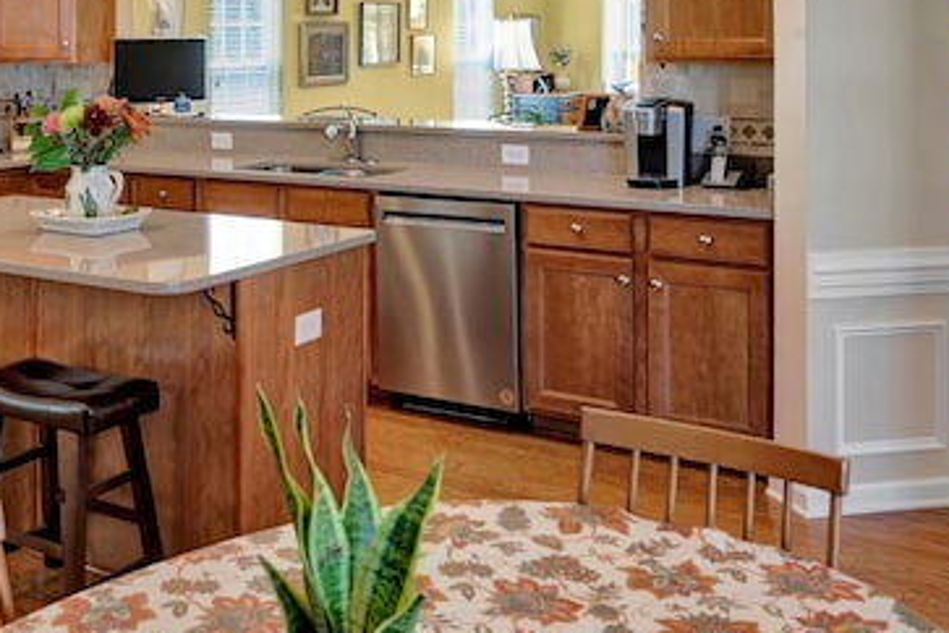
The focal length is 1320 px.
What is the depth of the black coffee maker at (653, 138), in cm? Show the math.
Edges: (657, 98), (657, 187)
Real size ≈ 33.6 cm
Size in pixels = 187 - 98 = 89 px
Depth = focal length × real size / size in pixels = 1320 × 33.6 / 89 = 498.3 cm
